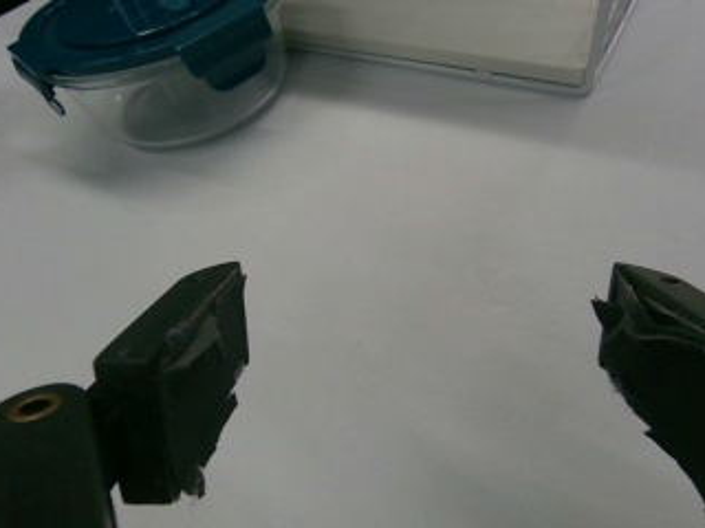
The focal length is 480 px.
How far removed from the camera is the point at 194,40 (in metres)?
0.228

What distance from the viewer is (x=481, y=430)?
0.159 metres

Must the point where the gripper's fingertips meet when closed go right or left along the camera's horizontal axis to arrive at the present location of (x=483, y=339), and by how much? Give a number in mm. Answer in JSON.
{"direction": "right", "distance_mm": 34}

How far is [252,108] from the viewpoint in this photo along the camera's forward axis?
0.297m

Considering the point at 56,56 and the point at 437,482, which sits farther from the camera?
the point at 56,56

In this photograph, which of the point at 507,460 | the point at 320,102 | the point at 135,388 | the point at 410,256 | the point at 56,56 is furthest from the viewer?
the point at 320,102

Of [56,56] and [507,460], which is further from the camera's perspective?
[56,56]

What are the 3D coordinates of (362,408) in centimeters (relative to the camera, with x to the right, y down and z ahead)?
(0.4, 5.2, 17.2)

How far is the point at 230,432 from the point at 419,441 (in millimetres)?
69

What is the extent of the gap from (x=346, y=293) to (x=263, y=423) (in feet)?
0.201

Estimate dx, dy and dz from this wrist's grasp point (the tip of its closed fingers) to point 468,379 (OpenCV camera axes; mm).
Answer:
(26, 35, 59)

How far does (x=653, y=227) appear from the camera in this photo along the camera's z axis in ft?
0.636

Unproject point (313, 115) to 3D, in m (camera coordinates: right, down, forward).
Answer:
(-0.023, -0.089, 0.288)

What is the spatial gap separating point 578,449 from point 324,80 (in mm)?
256

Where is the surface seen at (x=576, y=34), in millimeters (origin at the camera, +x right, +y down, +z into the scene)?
(128, -132, 265)

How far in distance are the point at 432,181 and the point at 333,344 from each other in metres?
0.097

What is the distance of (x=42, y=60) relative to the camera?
24.7cm

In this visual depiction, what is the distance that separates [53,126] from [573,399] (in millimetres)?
356

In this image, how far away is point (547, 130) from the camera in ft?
0.793

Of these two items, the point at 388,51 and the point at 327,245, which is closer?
the point at 327,245

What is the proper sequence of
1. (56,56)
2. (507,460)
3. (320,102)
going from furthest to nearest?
1. (320,102)
2. (56,56)
3. (507,460)

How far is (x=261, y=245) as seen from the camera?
231 mm

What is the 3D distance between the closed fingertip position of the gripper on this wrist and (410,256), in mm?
100

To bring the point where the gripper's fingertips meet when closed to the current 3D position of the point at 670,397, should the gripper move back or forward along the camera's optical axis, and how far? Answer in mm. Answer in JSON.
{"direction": "back", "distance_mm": 39}

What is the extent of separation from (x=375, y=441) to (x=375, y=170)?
0.138 m

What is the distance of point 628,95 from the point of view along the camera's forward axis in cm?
24.6

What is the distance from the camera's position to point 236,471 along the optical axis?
0.167m
